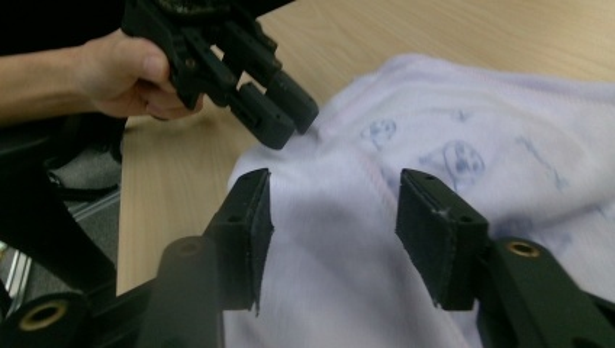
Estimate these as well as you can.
Question: Compute the depth difference, the spot at (598, 44) minus the spot at (419, 152).
A) 0.3 inches B) 2.5 inches C) 0.6 inches D) 1.3 inches
Answer: B) 2.5 inches

Question: Find the distance between the spot at (25, 218) and the spot at (598, 44).
A) 37.2 inches B) 7.5 inches C) 12.8 inches D) 21.8 inches
Answer: D) 21.8 inches

Question: Say the depth of the spot at (567, 110).
A) 12.9 inches B) 7.6 inches
Answer: B) 7.6 inches

Question: Along the viewing direction, how far away is the spot at (511, 87)?
A) 8.4 inches B) 13.5 inches
Answer: A) 8.4 inches

